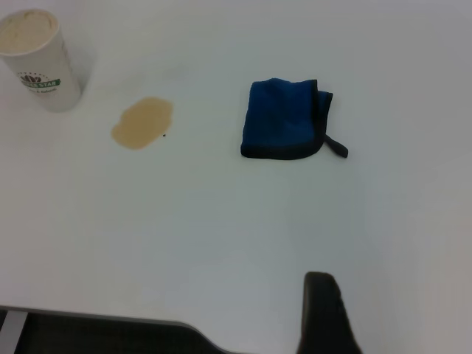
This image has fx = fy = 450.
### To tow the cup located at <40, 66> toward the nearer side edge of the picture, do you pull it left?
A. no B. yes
B. yes

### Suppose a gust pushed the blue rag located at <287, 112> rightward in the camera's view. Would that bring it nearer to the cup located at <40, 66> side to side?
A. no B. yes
A. no

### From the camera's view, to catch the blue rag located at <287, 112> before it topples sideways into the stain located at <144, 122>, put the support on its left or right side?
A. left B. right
A. left

